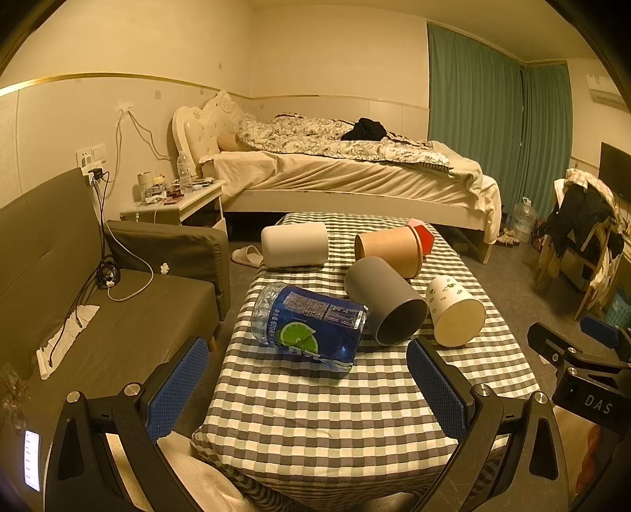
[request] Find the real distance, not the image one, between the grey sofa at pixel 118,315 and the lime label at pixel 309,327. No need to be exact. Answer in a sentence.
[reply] The vector from the grey sofa at pixel 118,315 to the lime label at pixel 309,327 has a length of 648 mm.
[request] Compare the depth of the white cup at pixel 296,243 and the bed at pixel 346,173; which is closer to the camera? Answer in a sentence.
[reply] Looking at the white cup at pixel 296,243 and the bed at pixel 346,173, what sits nearer the lens is the white cup.
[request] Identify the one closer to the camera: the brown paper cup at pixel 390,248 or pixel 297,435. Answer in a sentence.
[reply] Of the brown paper cup at pixel 390,248 and pixel 297,435, the camera is closer to pixel 297,435.
